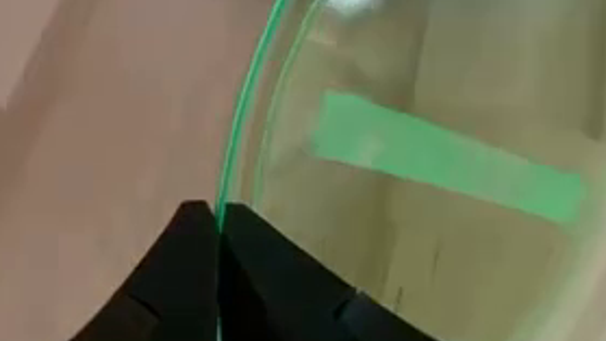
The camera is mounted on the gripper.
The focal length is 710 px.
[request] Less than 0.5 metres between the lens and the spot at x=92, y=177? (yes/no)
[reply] Yes
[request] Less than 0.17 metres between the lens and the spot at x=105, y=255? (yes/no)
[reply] No
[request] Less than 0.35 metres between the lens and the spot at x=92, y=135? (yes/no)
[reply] Yes
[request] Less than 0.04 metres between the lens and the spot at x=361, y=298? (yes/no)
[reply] No
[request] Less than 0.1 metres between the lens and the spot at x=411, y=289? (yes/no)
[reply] No
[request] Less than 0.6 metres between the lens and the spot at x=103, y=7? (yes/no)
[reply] Yes
